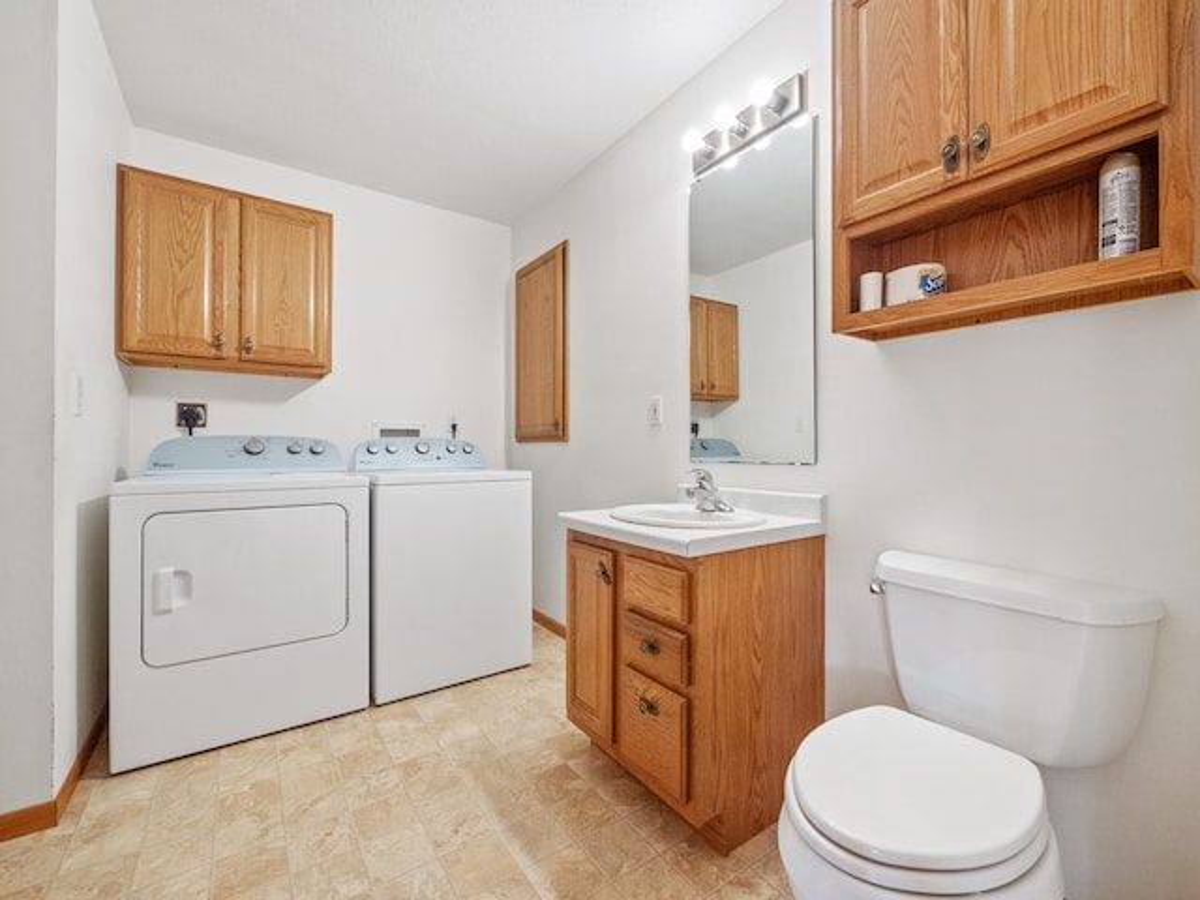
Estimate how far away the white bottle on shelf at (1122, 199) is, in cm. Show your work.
Endpoints: (1119, 152), (1119, 257)
Real span: about 18.3 cm
Apparent span = 257 - 152 = 105 px
Focal length: about 540 px
Distance = focal length * real span / apparent span = 540 * 18.3 / 105 = 94.1 cm
